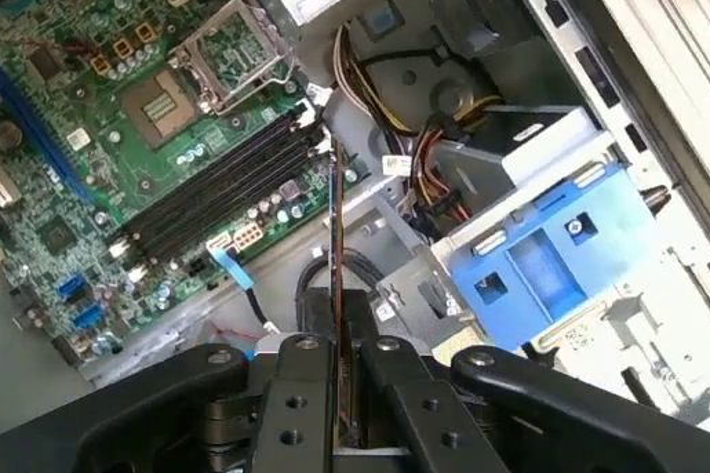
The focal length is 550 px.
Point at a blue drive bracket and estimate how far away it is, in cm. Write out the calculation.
Position in the image: (579, 237)
Opposite edges: (472, 308), (642, 200)
Apparent size = sqrt((642 - 472)^2 + (308 - 200)^2) = 201 px
True size ≈ 8.1 cm
Depth = focal length * true size / apparent size = 550 * 8.1 / 201 = 22.2 cm
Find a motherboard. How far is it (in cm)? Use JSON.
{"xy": [117, 127], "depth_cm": 36.5}
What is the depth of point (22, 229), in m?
0.372
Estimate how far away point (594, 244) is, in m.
0.218
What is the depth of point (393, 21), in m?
0.367
